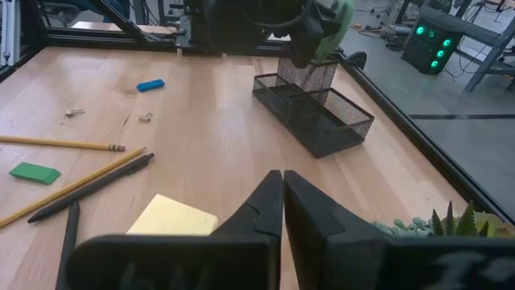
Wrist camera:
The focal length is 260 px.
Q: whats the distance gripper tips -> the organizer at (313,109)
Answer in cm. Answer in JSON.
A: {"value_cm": 38.7}
